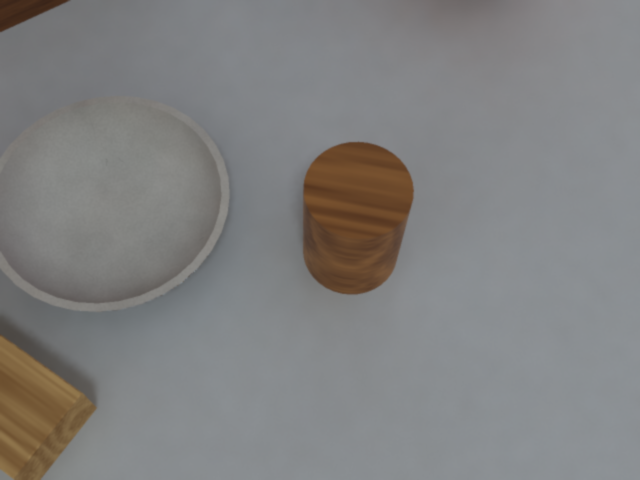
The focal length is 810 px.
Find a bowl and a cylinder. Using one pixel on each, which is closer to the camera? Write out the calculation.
Bowl: at (109, 203), depth ~ 31.2 cm
Cylinder: at (355, 216), depth ~ 26.1 cm
Depths: 26.1 < 31.2
Answer: cylinder
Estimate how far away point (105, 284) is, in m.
0.30
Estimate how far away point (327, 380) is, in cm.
28.8
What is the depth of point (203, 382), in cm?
28.7
